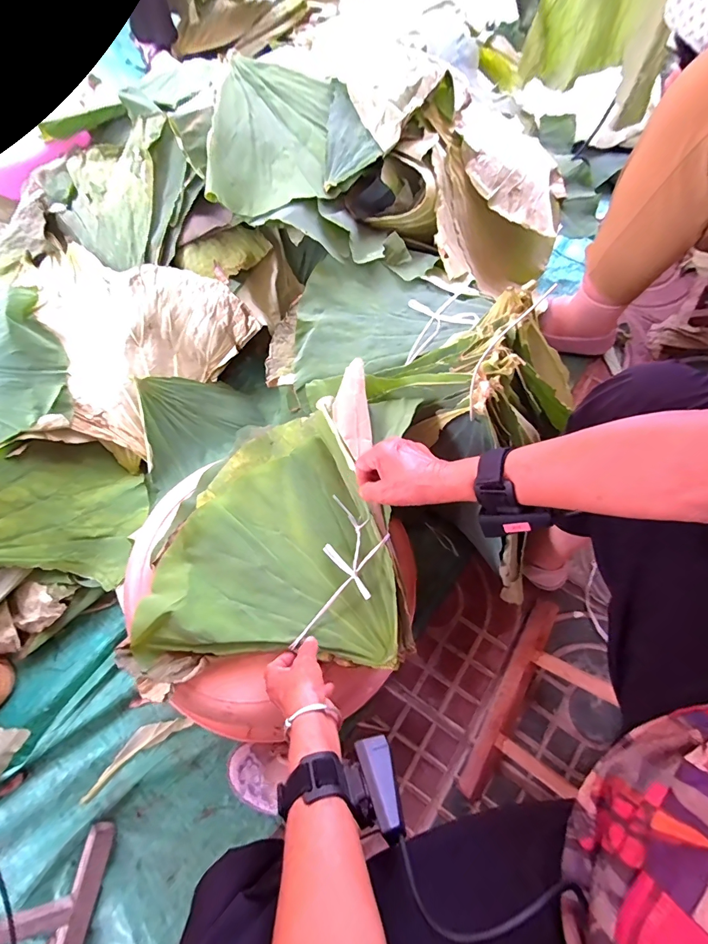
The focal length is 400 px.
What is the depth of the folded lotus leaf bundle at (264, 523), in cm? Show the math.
Opposite edges: (132, 620), (397, 620)
Physical size ≈ 35.2 cm
Size in pixels = 397 − 132 = 265 px
Distance from the camera = focal length × physical size ÷ size in pixels = 400 × 35.2 ÷ 265 = 53.1 cm
